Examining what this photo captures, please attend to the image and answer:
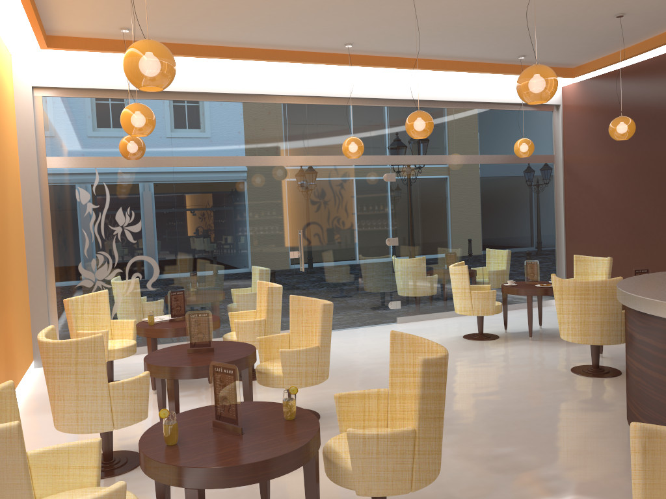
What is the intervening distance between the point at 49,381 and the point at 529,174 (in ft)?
27.3

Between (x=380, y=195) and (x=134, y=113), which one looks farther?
(x=380, y=195)

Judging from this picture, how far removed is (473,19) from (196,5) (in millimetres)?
3223

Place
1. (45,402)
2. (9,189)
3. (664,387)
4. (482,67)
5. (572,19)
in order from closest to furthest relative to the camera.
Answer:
(664,387)
(45,402)
(9,189)
(572,19)
(482,67)

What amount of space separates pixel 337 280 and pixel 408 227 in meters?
1.43

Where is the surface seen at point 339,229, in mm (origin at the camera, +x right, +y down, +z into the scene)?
(103, -299, 8705)

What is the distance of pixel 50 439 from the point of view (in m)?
4.71

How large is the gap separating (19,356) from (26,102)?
10.2 ft

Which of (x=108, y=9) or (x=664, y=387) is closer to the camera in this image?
(x=664, y=387)

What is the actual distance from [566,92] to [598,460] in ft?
25.0

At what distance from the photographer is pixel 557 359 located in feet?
21.3

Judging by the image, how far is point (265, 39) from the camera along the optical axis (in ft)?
23.9

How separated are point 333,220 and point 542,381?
158 inches

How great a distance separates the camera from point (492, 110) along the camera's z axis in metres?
9.60

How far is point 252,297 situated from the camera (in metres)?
8.26

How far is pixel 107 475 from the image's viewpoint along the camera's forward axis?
13.0 feet

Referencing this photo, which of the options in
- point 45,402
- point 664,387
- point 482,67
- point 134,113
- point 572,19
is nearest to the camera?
point 664,387

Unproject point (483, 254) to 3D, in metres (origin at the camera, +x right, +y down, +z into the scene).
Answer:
(2.51, 0.08, 9.63)

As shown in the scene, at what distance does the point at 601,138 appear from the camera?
9234mm

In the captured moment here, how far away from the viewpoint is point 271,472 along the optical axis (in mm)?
2474

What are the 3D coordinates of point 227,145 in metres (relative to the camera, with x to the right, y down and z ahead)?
(-1.47, -1.46, 8.07)

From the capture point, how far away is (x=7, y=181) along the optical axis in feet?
20.4
